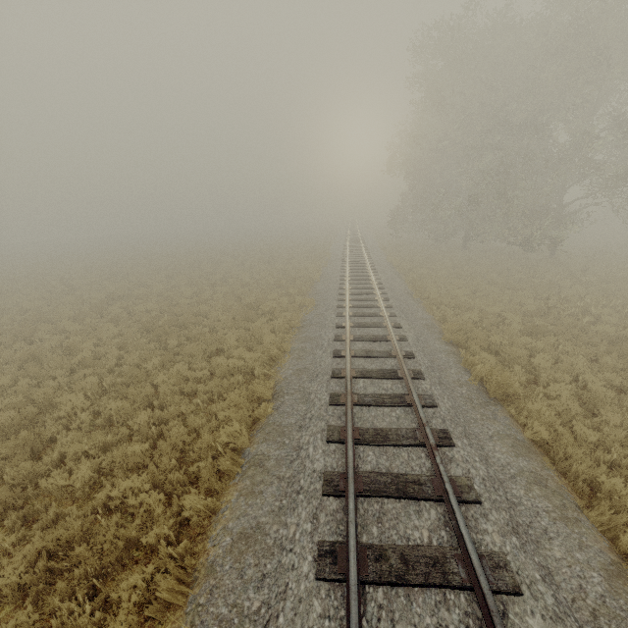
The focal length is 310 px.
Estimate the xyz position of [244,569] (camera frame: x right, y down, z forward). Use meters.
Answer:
(-0.95, 3.51, 4.31)

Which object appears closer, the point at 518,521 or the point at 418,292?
the point at 518,521

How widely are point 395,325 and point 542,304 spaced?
289 inches

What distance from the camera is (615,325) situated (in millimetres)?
12422

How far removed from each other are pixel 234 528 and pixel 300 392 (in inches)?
148

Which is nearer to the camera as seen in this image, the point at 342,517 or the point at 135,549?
the point at 342,517

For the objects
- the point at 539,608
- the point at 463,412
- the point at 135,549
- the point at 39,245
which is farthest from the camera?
the point at 39,245

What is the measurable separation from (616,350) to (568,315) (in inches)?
154

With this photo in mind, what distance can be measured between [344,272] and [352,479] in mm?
17175

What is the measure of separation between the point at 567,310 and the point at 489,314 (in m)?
2.86

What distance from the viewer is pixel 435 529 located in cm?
457

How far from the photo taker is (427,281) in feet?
63.9

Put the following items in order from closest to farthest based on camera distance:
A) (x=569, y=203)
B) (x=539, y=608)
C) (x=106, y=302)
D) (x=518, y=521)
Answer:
(x=539, y=608) < (x=518, y=521) < (x=106, y=302) < (x=569, y=203)

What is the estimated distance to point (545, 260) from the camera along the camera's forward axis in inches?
917

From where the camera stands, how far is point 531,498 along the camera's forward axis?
514 centimetres

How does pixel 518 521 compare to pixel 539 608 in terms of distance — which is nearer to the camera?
pixel 539 608

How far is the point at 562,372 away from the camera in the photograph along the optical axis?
9117 mm

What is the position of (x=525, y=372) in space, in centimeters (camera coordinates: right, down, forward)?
(650, 180, 966)

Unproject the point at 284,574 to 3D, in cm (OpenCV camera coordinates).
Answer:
(-40, 345, 416)

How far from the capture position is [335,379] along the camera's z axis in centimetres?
857
